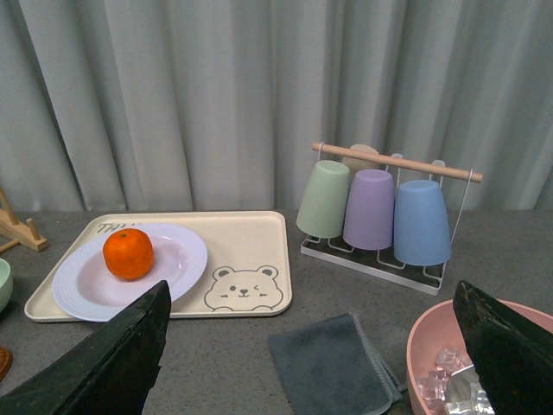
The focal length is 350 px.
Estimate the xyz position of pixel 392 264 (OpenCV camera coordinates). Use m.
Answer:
(0.189, 0.085, 0.561)

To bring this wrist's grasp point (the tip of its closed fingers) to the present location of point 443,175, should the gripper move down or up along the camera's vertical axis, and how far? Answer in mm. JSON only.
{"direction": "up", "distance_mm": 75}

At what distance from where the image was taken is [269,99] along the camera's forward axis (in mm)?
641

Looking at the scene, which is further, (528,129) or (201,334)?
(528,129)

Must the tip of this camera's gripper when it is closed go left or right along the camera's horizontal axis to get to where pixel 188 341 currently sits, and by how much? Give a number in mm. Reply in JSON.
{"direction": "left", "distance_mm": 123}

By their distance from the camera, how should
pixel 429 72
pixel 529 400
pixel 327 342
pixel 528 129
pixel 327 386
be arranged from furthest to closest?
pixel 528 129
pixel 429 72
pixel 327 342
pixel 327 386
pixel 529 400

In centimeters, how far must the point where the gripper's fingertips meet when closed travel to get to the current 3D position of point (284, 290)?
43.5

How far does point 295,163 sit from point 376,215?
257 millimetres

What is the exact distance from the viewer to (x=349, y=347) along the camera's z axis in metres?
0.421

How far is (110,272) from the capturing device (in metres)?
0.553

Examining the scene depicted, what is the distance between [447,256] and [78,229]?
2.204ft

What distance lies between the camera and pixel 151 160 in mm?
673

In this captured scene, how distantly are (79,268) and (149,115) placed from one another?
0.290m

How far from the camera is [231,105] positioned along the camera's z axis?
622mm

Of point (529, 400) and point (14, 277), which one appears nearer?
point (529, 400)

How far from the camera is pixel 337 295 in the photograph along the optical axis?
1.700 ft

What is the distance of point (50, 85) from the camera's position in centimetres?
58.4

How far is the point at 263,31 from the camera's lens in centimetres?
58.1

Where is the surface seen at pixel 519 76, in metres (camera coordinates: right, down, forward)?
(0.436, -0.243, 0.612)

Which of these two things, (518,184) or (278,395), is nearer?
(278,395)

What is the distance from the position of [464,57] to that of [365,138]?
0.738ft

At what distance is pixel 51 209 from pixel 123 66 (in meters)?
0.372

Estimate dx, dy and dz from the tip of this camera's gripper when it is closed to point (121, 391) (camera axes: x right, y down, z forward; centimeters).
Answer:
(-4.2, 1.7, -2.6)

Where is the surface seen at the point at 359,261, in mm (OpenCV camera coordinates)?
(136, 82, 571)

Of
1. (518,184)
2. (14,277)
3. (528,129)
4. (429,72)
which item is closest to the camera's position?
(14,277)

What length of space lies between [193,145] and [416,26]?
463 mm

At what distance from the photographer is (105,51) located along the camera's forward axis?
59.0cm
